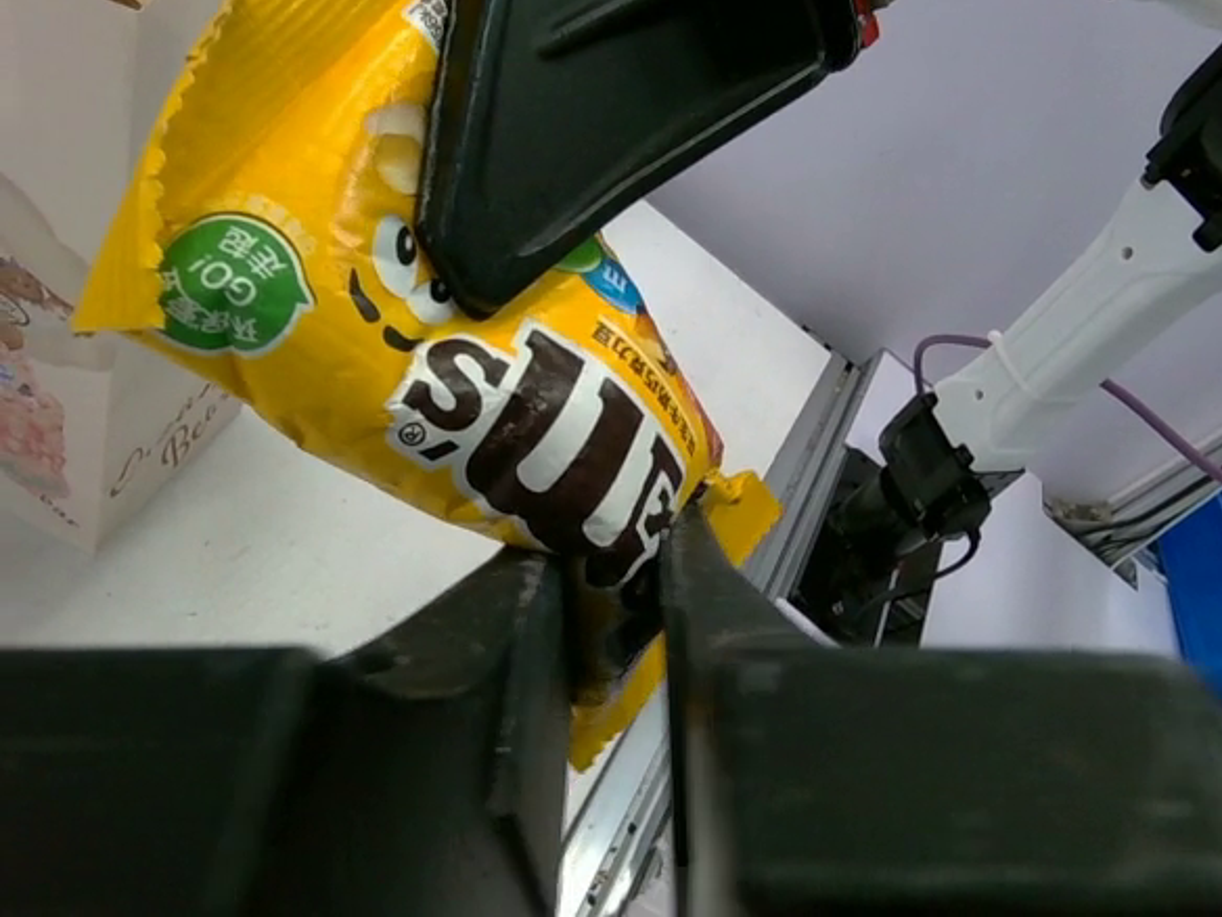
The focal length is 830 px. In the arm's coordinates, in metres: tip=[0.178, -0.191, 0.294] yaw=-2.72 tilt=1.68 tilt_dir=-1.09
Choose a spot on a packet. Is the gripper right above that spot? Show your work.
Packet: at (547, 426)
Where the gripper would land: (624, 514)
Offset right in the image: about -0.028 m
Offset up in the image: about -0.020 m, ignoring height (the point only appears above the landing spot because of the viewpoint)
Image right, in the arm's axes = (cos(yaw), sin(yaw)) = (cos(-2.72), sin(-2.72)) = (-0.912, -0.409)
Image up, in the arm's axes = (-sin(yaw), cos(yaw)) = (0.409, -0.912)
Move = offset right * image right + offset up * image up = -0.028 * (-0.912, -0.409) + (-0.020) * (0.409, -0.912) = (0.017, 0.030) m
Target = tip + move = (0.178, -0.191) + (0.017, 0.030) = (0.195, -0.161) m
Distance to move = sqrt(0.017^2 + 0.030^2) = 0.034 m
Lined up (within 0.02 m)? 0.034 >= 0.02, so no
